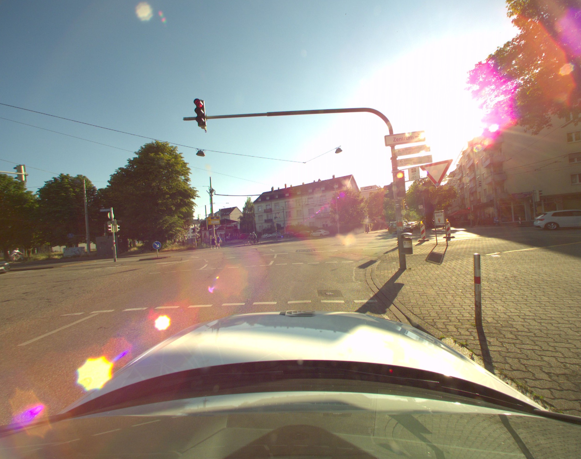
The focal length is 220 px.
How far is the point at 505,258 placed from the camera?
673 cm

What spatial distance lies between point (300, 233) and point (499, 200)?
113 feet

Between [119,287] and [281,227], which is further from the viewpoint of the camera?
[281,227]

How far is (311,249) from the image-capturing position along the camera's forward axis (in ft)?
47.5

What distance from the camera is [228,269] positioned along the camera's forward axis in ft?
30.0

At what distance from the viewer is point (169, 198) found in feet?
99.1

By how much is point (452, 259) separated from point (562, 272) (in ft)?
9.12

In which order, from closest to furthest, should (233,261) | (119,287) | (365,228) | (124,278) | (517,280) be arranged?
1. (517,280)
2. (119,287)
3. (124,278)
4. (233,261)
5. (365,228)

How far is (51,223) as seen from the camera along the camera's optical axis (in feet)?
117

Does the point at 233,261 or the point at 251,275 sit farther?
the point at 233,261

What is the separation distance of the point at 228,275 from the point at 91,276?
7.89 meters

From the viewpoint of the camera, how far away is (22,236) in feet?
118

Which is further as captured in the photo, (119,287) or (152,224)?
(152,224)

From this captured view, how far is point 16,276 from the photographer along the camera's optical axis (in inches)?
525

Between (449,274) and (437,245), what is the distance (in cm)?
674

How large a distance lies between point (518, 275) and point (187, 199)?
35696 millimetres

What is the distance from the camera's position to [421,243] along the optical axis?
13.5 m

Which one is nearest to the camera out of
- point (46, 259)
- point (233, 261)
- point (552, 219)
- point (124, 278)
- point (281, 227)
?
point (124, 278)

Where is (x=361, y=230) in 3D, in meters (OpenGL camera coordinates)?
(14.08, -0.23, -42.83)

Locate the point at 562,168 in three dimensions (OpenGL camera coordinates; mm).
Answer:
(36176, 7986, -28186)

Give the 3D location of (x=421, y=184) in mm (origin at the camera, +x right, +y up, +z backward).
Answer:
(25538, 8598, -41881)

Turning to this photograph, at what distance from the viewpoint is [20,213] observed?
35.7 m

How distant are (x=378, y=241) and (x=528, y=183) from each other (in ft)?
98.4
